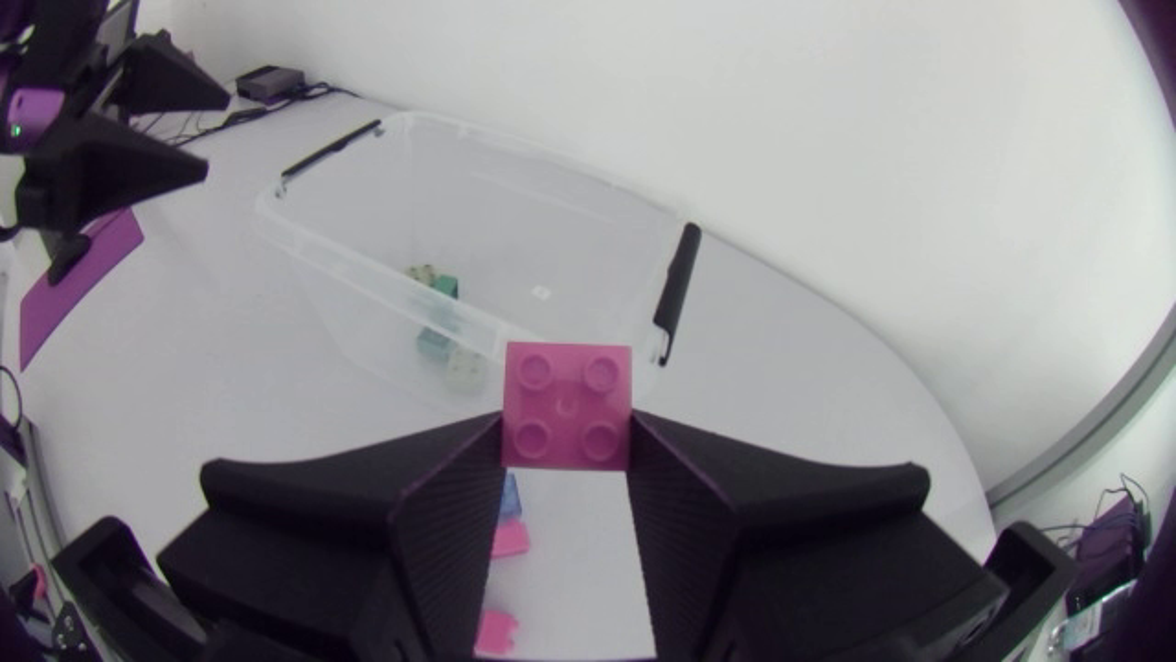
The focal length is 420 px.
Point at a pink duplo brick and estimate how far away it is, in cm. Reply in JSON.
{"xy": [572, 403], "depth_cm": 9.9}
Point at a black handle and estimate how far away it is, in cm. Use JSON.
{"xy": [675, 291], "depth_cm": 22.3}
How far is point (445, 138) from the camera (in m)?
0.338
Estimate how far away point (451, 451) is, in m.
0.065
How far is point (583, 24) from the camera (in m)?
0.494
